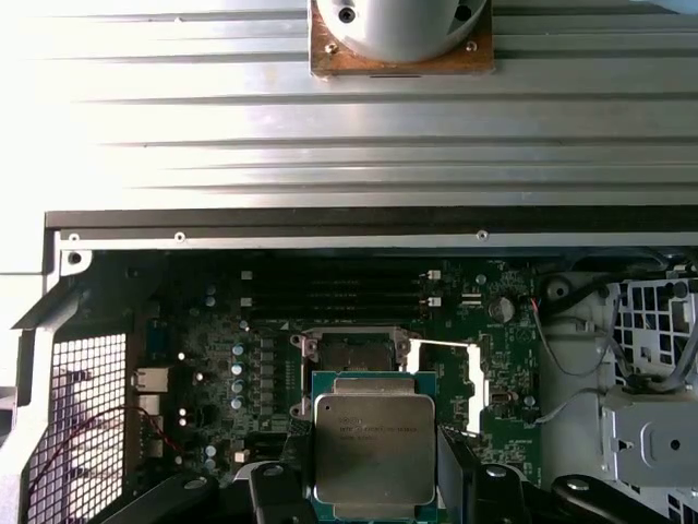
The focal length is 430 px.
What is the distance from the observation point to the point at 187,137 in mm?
373

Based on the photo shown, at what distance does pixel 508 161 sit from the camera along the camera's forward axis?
36.4cm

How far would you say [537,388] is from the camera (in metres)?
0.333

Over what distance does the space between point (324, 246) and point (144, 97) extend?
285 mm

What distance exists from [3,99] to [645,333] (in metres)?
0.559

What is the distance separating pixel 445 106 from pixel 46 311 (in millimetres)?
323

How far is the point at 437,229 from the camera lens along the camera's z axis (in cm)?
19.4

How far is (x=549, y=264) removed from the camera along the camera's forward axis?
0.339m

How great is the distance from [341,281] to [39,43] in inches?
13.69

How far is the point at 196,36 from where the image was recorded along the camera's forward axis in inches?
14.94

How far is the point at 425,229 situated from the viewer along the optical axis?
0.194m

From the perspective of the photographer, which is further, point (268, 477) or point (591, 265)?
point (591, 265)

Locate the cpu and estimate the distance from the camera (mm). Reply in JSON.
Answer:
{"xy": [374, 447], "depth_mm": 145}

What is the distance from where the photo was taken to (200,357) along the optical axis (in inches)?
13.42

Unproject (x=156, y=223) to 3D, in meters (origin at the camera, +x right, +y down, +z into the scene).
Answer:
(-0.089, -0.020, 0.198)

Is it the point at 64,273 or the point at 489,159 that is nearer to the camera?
the point at 64,273

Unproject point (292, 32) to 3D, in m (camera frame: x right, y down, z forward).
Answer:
(-0.050, -0.206, 0.377)

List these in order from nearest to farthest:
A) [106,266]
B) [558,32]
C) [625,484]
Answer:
1. [106,266]
2. [625,484]
3. [558,32]
